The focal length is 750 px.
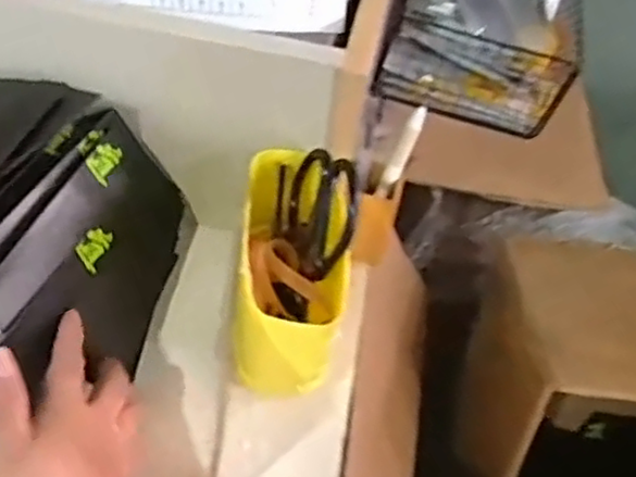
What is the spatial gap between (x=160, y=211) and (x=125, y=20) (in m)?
0.152

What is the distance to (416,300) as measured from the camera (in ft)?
2.900

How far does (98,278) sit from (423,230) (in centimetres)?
53.0

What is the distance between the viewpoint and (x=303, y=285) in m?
0.507

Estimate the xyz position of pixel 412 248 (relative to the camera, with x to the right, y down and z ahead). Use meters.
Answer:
(0.117, 0.010, 0.969)

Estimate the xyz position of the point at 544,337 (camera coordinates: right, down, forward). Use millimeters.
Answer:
(230, 100, 805)

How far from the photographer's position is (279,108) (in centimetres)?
55.8

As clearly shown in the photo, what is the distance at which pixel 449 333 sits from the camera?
1019 millimetres

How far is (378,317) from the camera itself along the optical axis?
80.1 cm

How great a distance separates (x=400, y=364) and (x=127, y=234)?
1.281 ft

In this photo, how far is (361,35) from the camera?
489mm

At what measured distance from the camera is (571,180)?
1.000 metres

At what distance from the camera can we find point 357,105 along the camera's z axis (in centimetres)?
49.5

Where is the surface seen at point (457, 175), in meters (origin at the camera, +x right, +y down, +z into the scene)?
(0.190, -0.090, 1.062)

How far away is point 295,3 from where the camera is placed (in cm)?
49.8

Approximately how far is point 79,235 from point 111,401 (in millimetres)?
114

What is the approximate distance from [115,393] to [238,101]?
23.6cm
